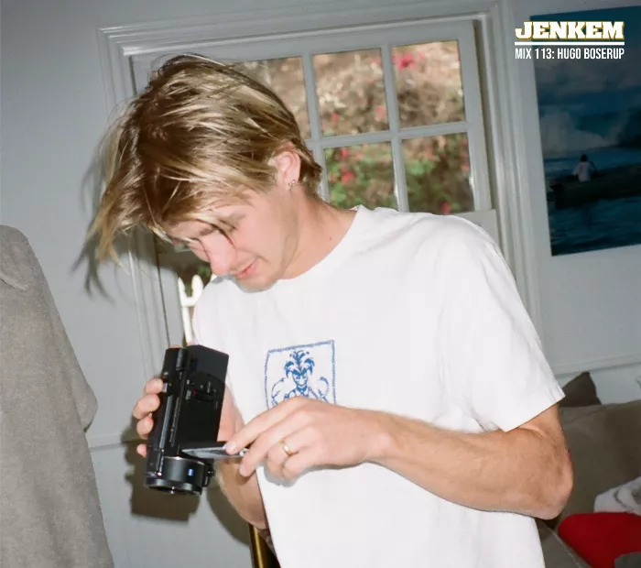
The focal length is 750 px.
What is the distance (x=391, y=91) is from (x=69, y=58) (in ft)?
3.41

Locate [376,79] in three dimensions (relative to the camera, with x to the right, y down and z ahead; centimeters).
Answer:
(19, -70, 254)

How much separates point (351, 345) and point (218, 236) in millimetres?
230

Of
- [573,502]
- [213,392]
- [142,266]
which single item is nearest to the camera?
[213,392]

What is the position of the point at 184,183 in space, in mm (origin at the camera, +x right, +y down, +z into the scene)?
(-167, -123, 917)

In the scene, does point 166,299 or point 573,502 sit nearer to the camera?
point 573,502

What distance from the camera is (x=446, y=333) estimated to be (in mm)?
952

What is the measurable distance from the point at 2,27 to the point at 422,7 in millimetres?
1314

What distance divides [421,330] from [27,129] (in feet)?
5.87

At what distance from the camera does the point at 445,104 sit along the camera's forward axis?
2588 mm

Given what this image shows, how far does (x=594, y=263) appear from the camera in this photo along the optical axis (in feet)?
8.45

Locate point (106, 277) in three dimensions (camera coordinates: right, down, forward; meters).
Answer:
(-0.68, -0.02, 2.39)

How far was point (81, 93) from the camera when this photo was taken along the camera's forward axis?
233cm

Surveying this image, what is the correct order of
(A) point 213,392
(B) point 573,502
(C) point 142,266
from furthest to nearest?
(C) point 142,266
(B) point 573,502
(A) point 213,392

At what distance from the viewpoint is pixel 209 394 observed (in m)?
0.98

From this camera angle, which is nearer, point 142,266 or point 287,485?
point 287,485

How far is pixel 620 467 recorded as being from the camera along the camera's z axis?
6.73 ft

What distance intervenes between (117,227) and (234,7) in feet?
5.23

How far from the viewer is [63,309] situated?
2.38 m

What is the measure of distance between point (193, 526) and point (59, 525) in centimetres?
97

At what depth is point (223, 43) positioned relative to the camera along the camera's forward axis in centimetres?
241

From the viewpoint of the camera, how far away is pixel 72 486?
159 centimetres

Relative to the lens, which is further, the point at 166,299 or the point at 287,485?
the point at 166,299
